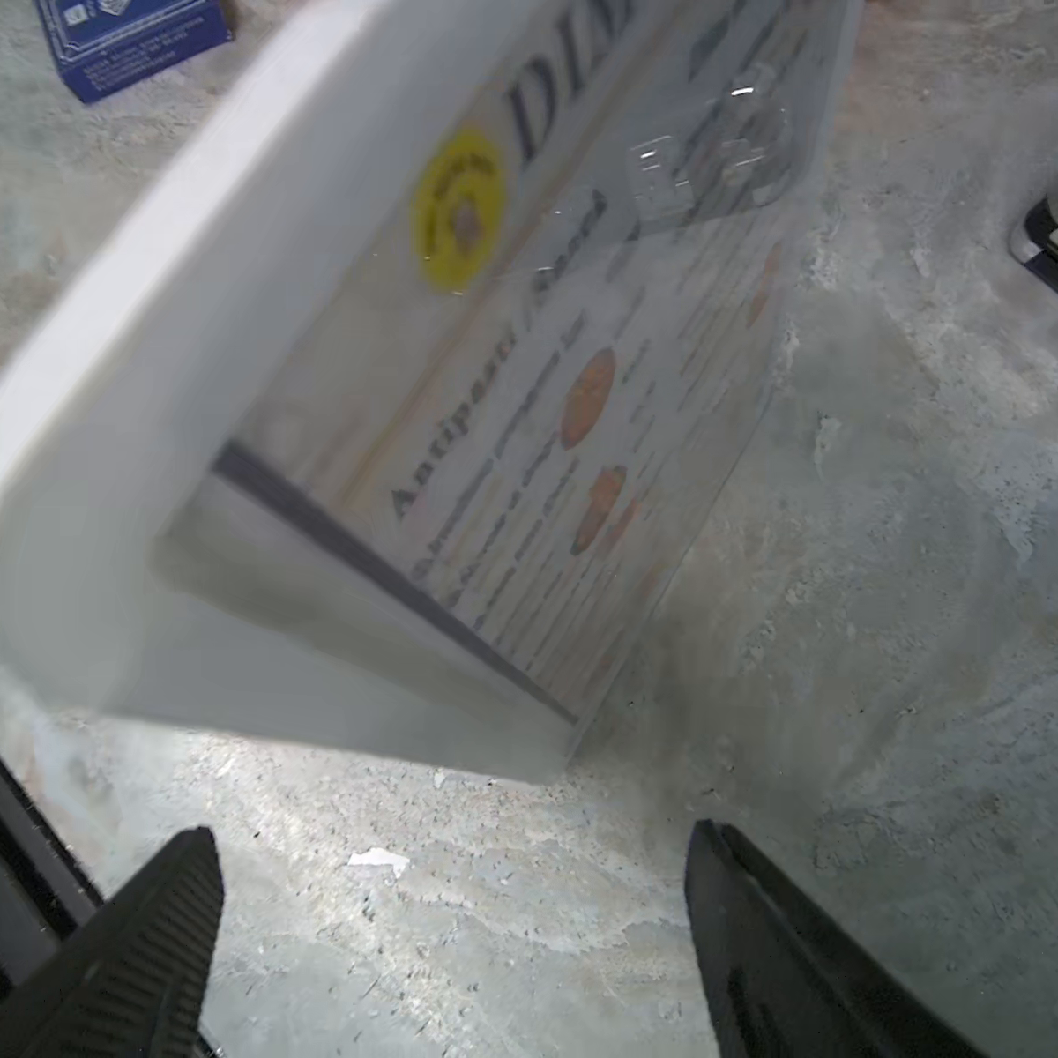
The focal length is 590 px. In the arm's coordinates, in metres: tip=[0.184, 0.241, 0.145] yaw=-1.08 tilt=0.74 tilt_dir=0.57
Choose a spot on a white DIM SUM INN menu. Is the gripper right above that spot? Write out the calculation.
White DIM SUM INN menu: at (511, 358)
Going straight down, the gripper lands at: (472, 769)
Error right in the picture ≈ 0.012 m
Error up in the picture ≈ 0.071 m
Picture right, in the arm's axes = (cos(yaw), sin(yaw)) = (cos(-1.08), sin(-1.08)) = (0.471, -0.882)
Picture up, in the arm's axes = (-sin(yaw), cos(yaw)) = (0.882, 0.471)
Move = error right × picture right + error up × picture up = 0.012 × (0.471, -0.882) + 0.071 × (0.882, 0.471) = (0.068, 0.023) m
Target = tip + move = (0.184, 0.241) + (0.068, 0.023) = (0.252, 0.264) m
Distance to move = √(0.068² + 0.023²) = 0.072 m
Lined up (within 0.02 m)? 0.072 ≥ 0.02, so no
